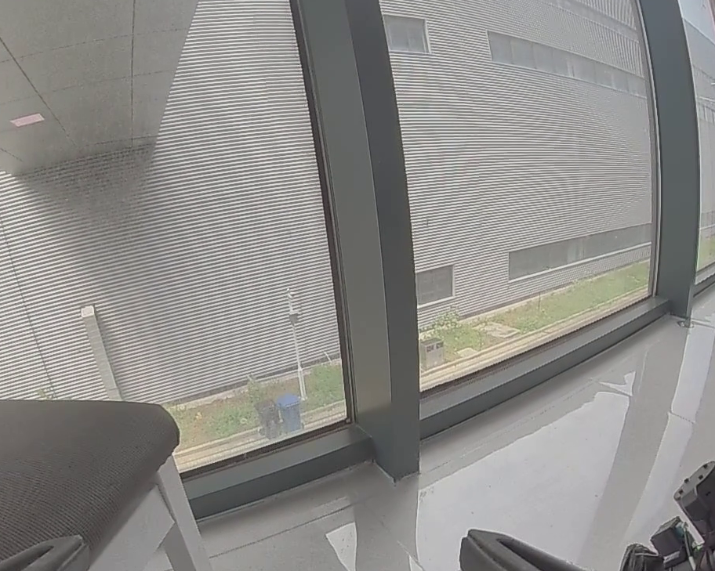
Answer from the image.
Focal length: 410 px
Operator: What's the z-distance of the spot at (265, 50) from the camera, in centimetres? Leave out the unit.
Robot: 66.9
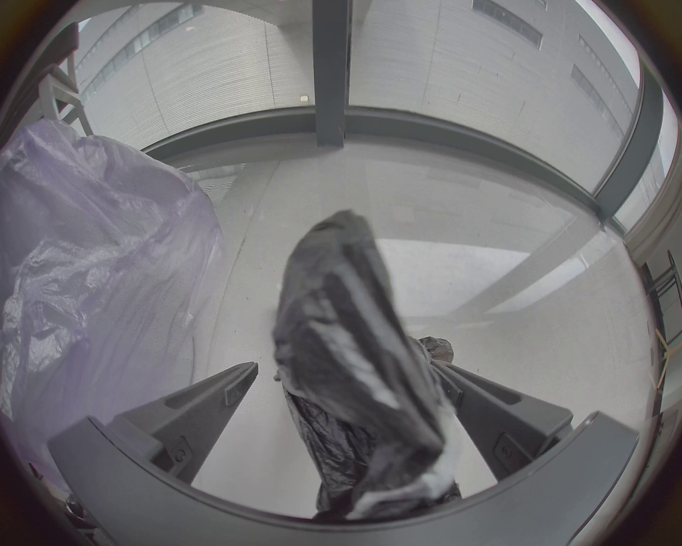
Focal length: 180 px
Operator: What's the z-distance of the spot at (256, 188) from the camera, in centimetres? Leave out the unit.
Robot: 29.6
